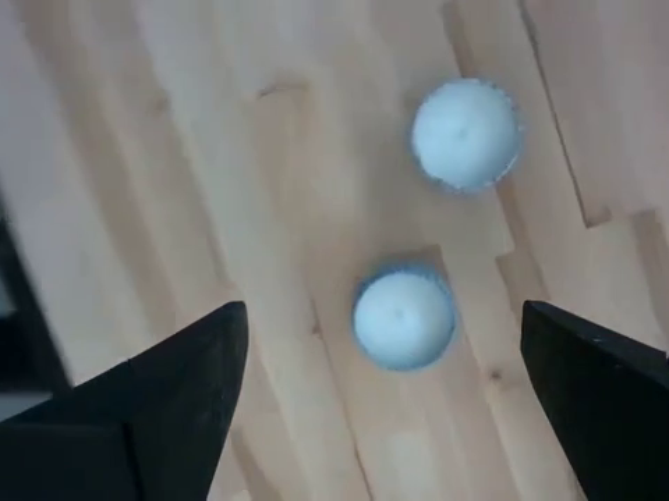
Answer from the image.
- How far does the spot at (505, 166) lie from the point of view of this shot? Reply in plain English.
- The range from the camera to the spot at (505, 166) is 24.0 centimetres.
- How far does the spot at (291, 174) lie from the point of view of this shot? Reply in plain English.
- The range from the camera to the spot at (291, 174) is 28.9 centimetres.
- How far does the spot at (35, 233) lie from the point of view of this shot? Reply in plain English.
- The range from the camera to the spot at (35, 233) is 31.6 centimetres.
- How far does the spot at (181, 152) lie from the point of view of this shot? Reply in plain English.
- The range from the camera to the spot at (181, 152) is 29.6 centimetres.
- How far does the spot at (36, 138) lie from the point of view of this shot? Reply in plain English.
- The range from the camera to the spot at (36, 138) is 30.8 centimetres.
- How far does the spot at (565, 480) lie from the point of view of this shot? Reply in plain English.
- The range from the camera to the spot at (565, 480) is 29.2 centimetres.
